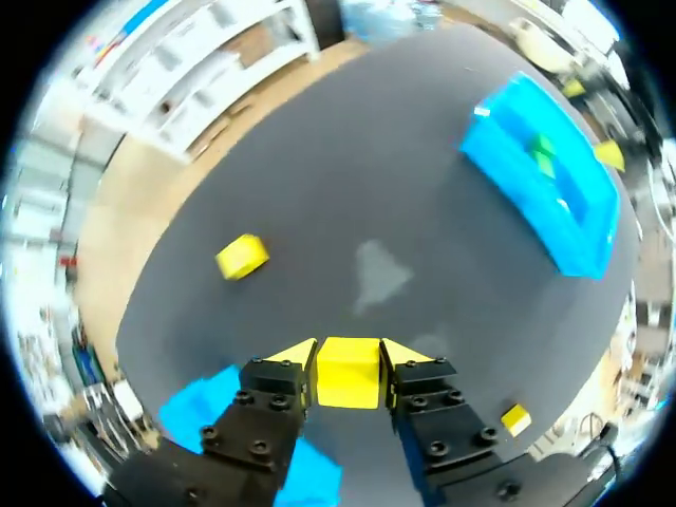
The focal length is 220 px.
Input: which is deeper pixel (479, 195) or the yellow cube at (349, 379)
Output: pixel (479, 195)
Input: closer one? pixel (190, 409) / pixel (360, 116)
Output: pixel (190, 409)
Input: Length of the straight line joining pixel (237, 241) and the yellow cube at (349, 379)?
Output: 177 mm
Input: Need depth of pixel (207, 169) from the camera.
Output: 1059 mm
Input: What distance separates pixel (237, 241) from the camera?
Output: 209 mm
Input: Estimate, in the real 3D scene, the distance from pixel (360, 116) to pixel (429, 155).
Output: 97 mm
